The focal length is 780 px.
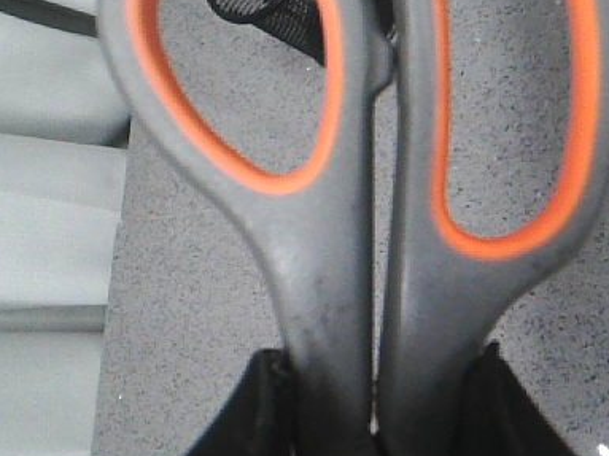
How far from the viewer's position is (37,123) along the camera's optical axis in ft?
2.086

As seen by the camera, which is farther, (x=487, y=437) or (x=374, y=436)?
(x=374, y=436)

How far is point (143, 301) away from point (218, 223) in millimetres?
89

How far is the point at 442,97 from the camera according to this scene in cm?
10.8

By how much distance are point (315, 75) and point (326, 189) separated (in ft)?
1.447

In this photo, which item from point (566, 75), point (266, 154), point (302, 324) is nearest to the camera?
point (302, 324)

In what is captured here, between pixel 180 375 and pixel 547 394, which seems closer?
pixel 547 394

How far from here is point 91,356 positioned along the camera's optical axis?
621 mm

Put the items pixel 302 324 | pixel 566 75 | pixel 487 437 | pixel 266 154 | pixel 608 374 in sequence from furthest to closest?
1. pixel 266 154
2. pixel 566 75
3. pixel 608 374
4. pixel 302 324
5. pixel 487 437

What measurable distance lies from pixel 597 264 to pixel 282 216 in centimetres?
31.5

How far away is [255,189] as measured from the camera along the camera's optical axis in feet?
0.368

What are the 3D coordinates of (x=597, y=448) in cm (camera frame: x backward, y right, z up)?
(-37.1, 14.0, -10.6)

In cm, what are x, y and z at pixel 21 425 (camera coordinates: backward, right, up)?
(-56.5, -19.0, -13.3)

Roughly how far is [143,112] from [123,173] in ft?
1.822

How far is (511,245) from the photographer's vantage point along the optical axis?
0.362 ft

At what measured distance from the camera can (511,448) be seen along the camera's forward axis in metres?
0.085

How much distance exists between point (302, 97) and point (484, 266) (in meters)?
0.445

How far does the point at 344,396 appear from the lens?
0.113 m

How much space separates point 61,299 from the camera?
1.993 ft

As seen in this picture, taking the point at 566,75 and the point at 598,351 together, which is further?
the point at 566,75

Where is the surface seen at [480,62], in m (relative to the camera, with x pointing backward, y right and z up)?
(-0.454, 0.105, 0.098)

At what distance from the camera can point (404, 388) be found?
113 millimetres

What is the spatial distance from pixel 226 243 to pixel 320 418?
0.454m
